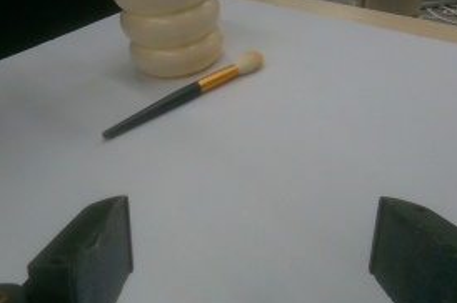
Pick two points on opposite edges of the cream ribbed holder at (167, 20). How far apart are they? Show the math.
True span ≈ 9.5 cm
Opposite edges: (127, 35), (220, 35)
Span in pixels = 220 - 127 = 93 px
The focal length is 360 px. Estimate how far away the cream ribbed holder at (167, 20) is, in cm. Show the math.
Depth = focal length × true span / span in pixels = 360 × 9.5 / 93 = 36.8 cm
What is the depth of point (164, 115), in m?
0.334
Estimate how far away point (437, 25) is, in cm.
44.7
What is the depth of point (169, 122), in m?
0.325
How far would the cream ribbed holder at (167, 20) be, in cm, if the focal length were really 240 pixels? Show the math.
Depth = focal length × true span / span in pixels = 240 × 9.5 / 93 = 24.5 cm
